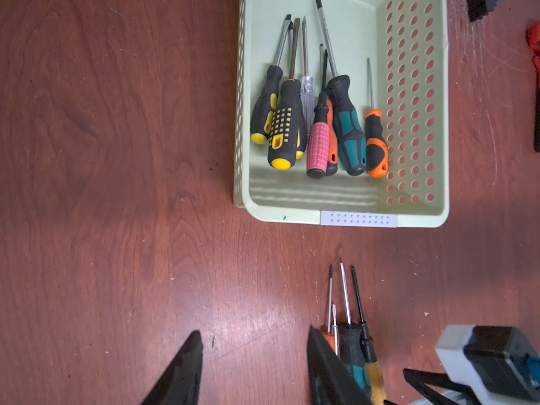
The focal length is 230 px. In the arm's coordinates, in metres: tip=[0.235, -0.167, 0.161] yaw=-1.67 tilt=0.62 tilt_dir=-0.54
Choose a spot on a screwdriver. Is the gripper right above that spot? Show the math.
Screwdriver: at (375, 146)
Spot straight below the gripper: (216, 269)
Error right in the picture ≈ 0.188 m
Error up in the picture ≈ 0.132 m
Picture right, in the arm's axes = (cos(yaw), sin(yaw)) = (cos(-1.67), sin(-1.67)) = (-0.099, -0.995)
Picture up, in the arm's axes = (-sin(yaw), cos(yaw)) = (0.995, -0.099)
Move = error right · picture right + error up · picture up = 0.188 · (-0.099, -0.995) + 0.132 · (0.995, -0.099) = (0.113, -0.200) m
Target = tip + move = (0.235, -0.167) + (0.113, -0.200) = (0.348, -0.367) m
Length of the move = √(0.113² + (-0.200)²) = 0.230 m
Lined up (within 0.02 m)? 0.230 ≥ 0.02, so no
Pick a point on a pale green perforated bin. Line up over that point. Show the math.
Pale green perforated bin: at (393, 31)
Spot straight below the gripper: (216, 269)
Error right in the picture ≈ 0.220 m
Error up in the picture ≈ 0.277 m
Picture right, in the arm's axes = (cos(yaw), sin(yaw)) = (cos(-1.67), sin(-1.67)) = (-0.099, -0.995)
Picture up, in the arm's axes = (-sin(yaw), cos(yaw)) = (0.995, -0.099)
Move = error right · picture right + error up · picture up = 0.220 · (-0.099, -0.995) + 0.277 · (0.995, -0.099) = (0.254, -0.246) m
Target = tip + move = (0.235, -0.167) + (0.254, -0.246) = (0.489, -0.413) m
Length of the move = √(0.254² + (-0.246)²) = 0.354 m
Lined up before the move (within 0.02 m)? 0.354 ≥ 0.02, so no
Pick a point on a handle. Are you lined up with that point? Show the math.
Handle: at (348, 131)
Spot straight below the gripper: (216, 269)
Error right in the picture ≈ 0.144 m
Error up in the picture ≈ 0.144 m
Picture right, in the arm's axes = (cos(yaw), sin(yaw)) = (cos(-1.67), sin(-1.67)) = (-0.099, -0.995)
Picture up, in the arm's axes = (-sin(yaw), cos(yaw)) = (0.995, -0.099)
Move = error right · picture right + error up · picture up = 0.144 · (-0.099, -0.995) + 0.144 · (0.995, -0.099) = (0.129, -0.158) m
Target = tip + move = (0.235, -0.167) + (0.129, -0.158) = (0.364, -0.325) m
Length of the move = √(0.129² + (-0.158)²) = 0.204 m
Lined up (within 0.02 m)? 0.204 ≥ 0.02, so no
